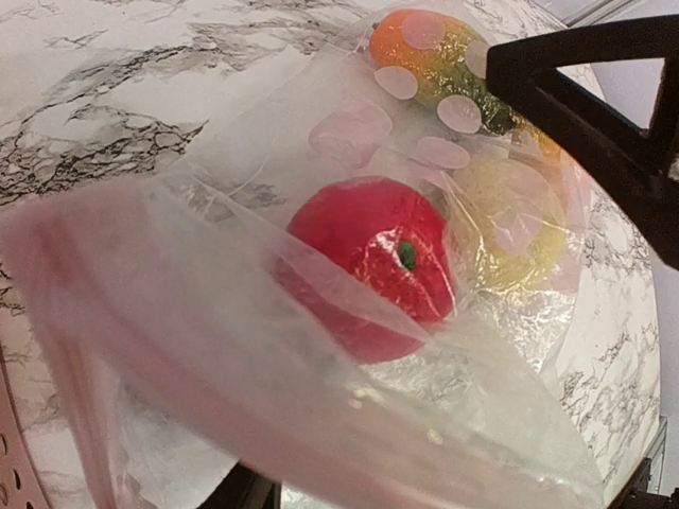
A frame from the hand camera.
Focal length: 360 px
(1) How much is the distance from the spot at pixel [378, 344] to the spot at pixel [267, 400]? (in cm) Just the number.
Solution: 7
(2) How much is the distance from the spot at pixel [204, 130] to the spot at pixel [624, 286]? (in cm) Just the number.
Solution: 46
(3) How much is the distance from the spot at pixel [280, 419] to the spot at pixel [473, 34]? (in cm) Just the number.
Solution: 23
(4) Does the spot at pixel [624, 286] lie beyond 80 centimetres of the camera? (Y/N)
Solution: N
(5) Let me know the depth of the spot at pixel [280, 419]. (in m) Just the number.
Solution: 0.14
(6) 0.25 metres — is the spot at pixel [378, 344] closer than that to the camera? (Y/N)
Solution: Y
